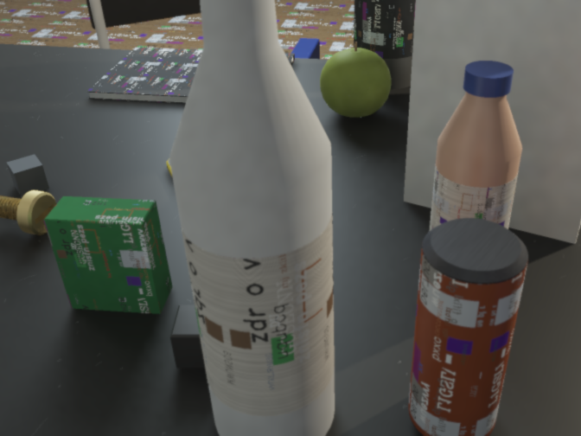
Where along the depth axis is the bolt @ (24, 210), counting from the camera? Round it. That's 0.56 m.
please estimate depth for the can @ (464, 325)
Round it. Roughly 0.32 m.
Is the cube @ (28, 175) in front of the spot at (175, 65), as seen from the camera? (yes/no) yes
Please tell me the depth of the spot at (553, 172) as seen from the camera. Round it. Around 0.52 m.
